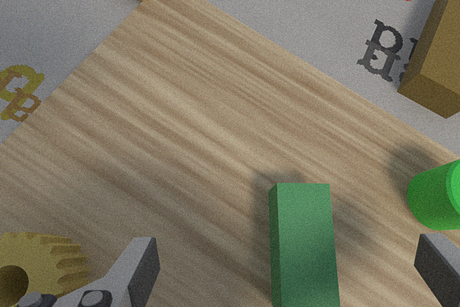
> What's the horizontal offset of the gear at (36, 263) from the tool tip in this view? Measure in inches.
To be in line with the gear at (36, 263), the fingertips should slide 3.0 in left.
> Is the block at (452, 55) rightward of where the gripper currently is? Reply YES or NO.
YES.
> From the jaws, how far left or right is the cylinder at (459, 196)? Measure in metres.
The left-right offset of the cylinder at (459, 196) with respect to the end effector is 0.066 m right.
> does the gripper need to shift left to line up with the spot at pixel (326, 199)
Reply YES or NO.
NO.
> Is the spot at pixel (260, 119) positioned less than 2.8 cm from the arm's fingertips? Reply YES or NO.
NO.
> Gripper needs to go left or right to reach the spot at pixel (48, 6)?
To bring the tool in line with the spot at pixel (48, 6), nudge it left.
